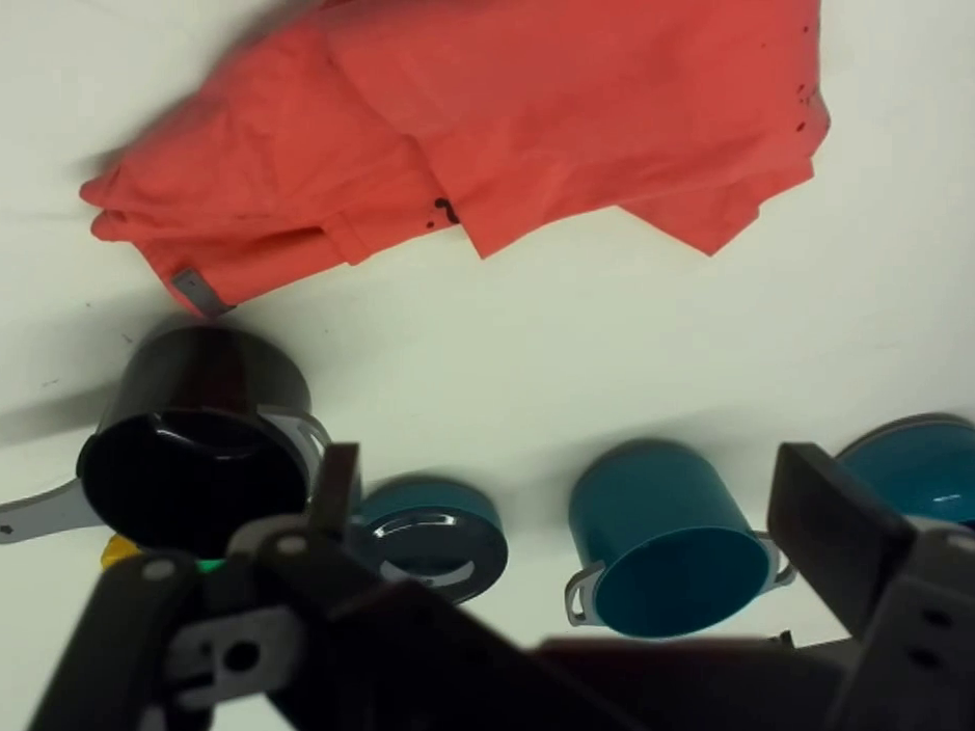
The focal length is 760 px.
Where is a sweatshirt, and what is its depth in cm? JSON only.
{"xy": [536, 113], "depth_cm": 33.9}
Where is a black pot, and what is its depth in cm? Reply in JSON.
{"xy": [204, 445], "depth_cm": 46.6}
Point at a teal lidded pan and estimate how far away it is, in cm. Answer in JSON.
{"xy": [431, 536], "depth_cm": 50.4}
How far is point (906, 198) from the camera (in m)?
0.42
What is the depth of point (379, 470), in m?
0.51
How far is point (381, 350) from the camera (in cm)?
44.7
